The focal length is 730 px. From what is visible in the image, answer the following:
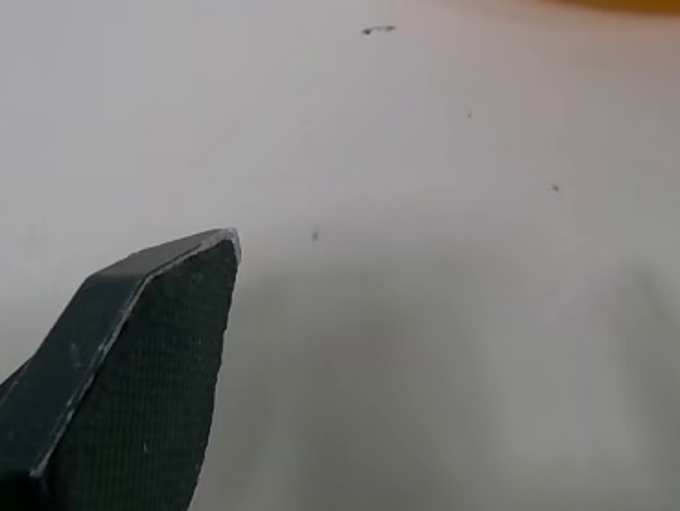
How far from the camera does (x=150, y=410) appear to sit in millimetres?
78

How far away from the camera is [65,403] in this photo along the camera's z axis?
0.066 metres

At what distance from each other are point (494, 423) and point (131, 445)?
0.237 feet

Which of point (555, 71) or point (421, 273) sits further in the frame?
point (555, 71)

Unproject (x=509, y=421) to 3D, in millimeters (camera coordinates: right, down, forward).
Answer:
(30, 29, 127)

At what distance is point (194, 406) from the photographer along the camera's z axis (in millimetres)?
89

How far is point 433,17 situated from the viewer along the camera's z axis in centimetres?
20.7

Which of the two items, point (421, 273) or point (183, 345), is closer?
point (183, 345)

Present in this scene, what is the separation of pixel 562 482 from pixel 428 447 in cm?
2.3

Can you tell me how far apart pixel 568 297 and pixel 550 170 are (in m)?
0.035

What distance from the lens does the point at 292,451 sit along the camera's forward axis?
5.05 inches

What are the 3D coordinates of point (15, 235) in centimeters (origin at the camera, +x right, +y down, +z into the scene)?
(-7.9, -0.5, 18.8)

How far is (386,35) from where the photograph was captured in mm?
206

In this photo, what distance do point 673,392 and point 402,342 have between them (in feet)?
0.162

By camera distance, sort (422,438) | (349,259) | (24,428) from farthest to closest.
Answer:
1. (349,259)
2. (422,438)
3. (24,428)

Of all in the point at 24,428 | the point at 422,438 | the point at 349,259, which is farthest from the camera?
the point at 349,259

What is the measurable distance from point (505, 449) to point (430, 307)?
3.2 cm

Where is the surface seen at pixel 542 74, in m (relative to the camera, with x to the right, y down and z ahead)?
(0.052, -0.047, 0.181)

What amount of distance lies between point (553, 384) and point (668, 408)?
0.065ft

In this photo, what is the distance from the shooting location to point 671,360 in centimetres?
12.5

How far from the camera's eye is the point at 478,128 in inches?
6.87

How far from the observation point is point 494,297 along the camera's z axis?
0.468 feet

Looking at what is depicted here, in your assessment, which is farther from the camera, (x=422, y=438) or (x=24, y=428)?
(x=422, y=438)
